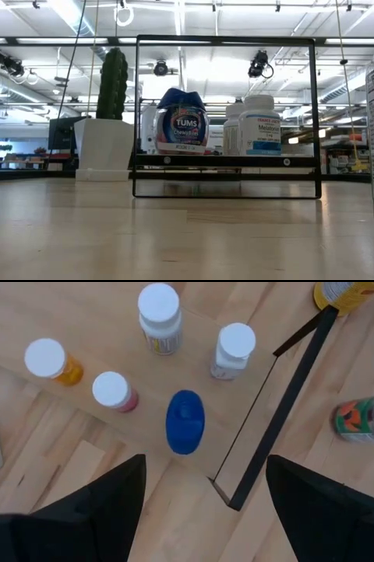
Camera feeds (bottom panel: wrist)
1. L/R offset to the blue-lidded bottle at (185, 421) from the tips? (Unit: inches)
0.5 left
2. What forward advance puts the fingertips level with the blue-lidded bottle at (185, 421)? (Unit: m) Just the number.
0.145
